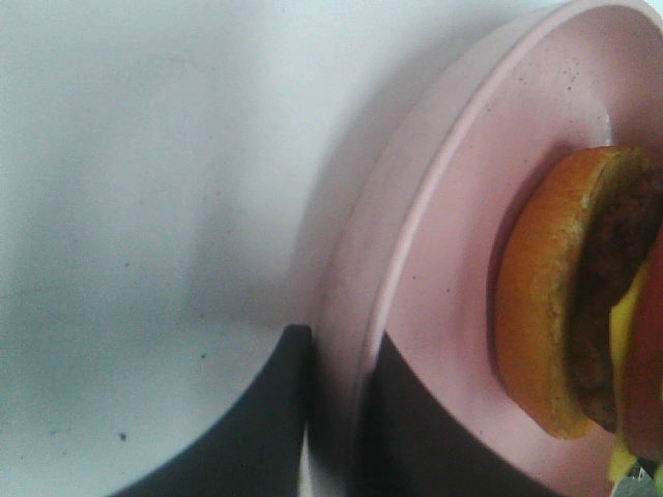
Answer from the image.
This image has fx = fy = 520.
Operator: Judging by depth only, is point (x=449, y=258) nearer to the viewer than point (x=177, y=413)? Reply YES or NO.
Robot: NO
Operator: Judging by depth only, is point (x=153, y=29) nearer to the viewer than point (x=493, y=191)? Reply YES or NO.
Robot: YES
Operator: Judging by depth only, is point (x=520, y=444) nearer to the viewer than point (x=308, y=252)? Reply YES or NO.
Robot: NO
Operator: Judging by depth only, is the burger at (x=580, y=311) nearer to the viewer than point (x=236, y=335)? Reply YES or NO.
Robot: NO
Operator: What's the distance to the pink plate at (x=456, y=228) from the camera position?
Robot: 15.3 cm
Operator: Estimate the true distance between the pink plate at (x=456, y=228) and the burger at (x=580, y=311).
Robot: 4.3 cm
Operator: Distance, point (x=520, y=444) to point (x=449, y=258)?
Robot: 7.5 cm
Operator: Measure the straight-line distance from point (x=153, y=29) to point (x=236, y=335).
Robot: 7.3 cm
